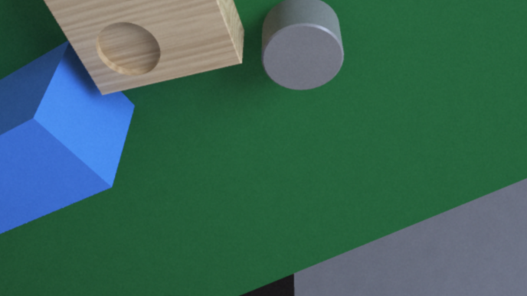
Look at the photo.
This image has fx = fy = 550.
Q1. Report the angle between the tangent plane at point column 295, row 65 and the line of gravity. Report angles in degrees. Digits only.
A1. 90

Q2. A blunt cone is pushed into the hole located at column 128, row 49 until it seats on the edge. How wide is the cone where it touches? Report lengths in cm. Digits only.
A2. 2.6

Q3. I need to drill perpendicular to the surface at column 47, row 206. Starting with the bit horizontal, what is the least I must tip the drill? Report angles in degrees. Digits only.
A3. 90

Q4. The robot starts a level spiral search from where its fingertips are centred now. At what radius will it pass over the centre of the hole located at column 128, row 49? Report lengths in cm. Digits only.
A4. 4.2

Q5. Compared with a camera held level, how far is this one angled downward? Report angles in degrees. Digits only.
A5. 45

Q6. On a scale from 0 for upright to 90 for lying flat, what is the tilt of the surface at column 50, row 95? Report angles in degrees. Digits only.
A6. 0

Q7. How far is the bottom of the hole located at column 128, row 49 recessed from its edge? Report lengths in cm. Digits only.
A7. 0.4

